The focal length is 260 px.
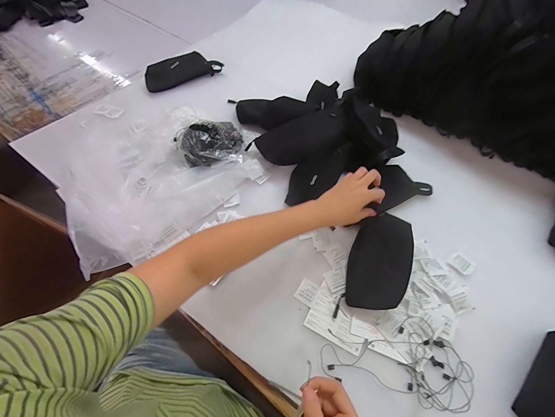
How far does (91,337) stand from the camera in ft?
0.70

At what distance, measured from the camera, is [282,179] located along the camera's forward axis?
601 mm

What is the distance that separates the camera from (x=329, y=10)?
1083 mm

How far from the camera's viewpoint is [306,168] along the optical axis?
0.60 metres

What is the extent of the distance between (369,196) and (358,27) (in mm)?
987

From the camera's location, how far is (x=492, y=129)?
0.61 meters

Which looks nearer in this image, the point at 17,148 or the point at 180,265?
the point at 180,265

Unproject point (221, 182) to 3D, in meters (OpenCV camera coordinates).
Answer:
(-0.115, -0.053, 0.544)

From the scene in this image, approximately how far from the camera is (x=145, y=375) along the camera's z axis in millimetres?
418

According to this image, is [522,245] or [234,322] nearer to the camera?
[234,322]

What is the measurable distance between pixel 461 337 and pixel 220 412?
1.330 feet

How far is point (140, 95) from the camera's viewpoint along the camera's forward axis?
75.1 centimetres

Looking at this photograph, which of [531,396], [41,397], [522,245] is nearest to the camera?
[41,397]

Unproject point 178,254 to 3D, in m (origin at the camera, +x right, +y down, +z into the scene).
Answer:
(-0.119, 0.056, 0.316)

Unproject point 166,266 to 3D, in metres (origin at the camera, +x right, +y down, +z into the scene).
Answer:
(-0.129, 0.067, 0.306)

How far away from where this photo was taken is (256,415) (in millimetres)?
423

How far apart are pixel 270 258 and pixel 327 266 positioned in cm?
11.0

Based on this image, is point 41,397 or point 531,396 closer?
point 41,397

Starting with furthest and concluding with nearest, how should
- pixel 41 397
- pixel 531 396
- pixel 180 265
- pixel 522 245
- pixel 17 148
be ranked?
pixel 17 148 → pixel 522 245 → pixel 531 396 → pixel 180 265 → pixel 41 397

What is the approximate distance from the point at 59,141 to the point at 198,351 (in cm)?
60.7

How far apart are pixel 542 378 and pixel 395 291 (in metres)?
0.23

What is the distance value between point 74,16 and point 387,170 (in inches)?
51.31

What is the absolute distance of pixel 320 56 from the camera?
1086 mm
